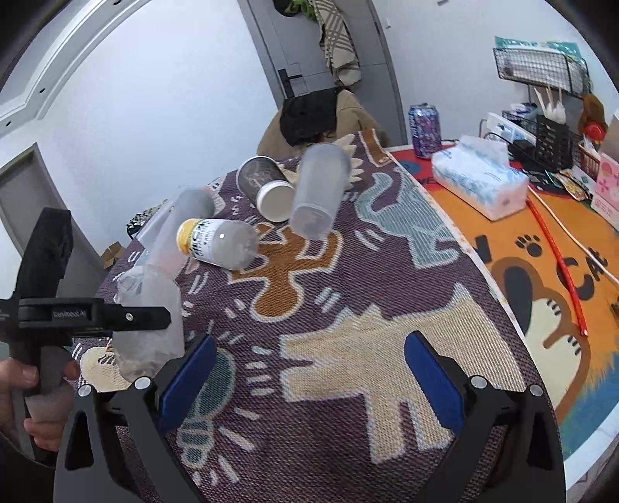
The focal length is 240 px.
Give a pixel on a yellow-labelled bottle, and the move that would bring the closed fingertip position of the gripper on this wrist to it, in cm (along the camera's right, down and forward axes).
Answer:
[217,242], offset (-11.1, -6.4, 13.9)

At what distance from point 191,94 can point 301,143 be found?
1144mm

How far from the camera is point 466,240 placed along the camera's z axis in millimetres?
227

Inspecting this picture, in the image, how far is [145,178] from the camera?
1.624m

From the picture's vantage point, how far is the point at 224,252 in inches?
10.70

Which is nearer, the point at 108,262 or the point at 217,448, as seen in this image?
the point at 217,448

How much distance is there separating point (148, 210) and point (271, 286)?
205.1cm

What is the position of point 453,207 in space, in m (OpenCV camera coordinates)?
(0.201, -0.080, 0.281)

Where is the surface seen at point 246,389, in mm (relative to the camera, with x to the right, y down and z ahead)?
(-53, 106, 178)

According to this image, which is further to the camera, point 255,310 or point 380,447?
point 255,310

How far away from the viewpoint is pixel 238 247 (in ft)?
0.915

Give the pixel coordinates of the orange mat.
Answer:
[542,252]

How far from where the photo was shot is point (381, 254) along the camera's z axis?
0.249m

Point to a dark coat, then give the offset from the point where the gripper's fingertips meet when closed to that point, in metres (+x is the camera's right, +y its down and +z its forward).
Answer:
[313, 112], offset (0.018, -0.656, 0.696)

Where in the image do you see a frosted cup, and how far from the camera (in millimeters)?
[178, 228], 348 millimeters

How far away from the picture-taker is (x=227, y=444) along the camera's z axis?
142 millimetres

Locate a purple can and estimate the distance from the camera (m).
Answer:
(424,130), 0.370 m

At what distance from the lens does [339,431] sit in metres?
0.135

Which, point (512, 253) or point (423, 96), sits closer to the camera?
point (512, 253)

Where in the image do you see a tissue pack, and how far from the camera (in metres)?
(480, 178), 0.232 metres

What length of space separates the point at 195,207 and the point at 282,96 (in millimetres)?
1455

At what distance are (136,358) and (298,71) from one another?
1.789 metres

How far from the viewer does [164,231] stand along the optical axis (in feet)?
1.144
